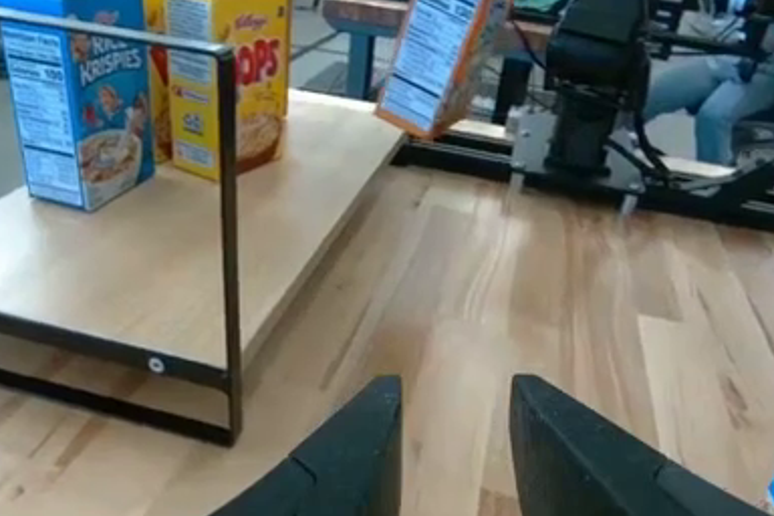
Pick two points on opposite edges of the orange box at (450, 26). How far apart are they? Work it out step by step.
Physical size ~ 5.8 cm
Endpoints: (408, 13), (494, 41)
Size in the image = sqrt((494 - 408)**2 + (41 - 13)**2) = 90 px
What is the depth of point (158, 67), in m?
0.424
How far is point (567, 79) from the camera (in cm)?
57.8
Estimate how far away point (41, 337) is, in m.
0.296
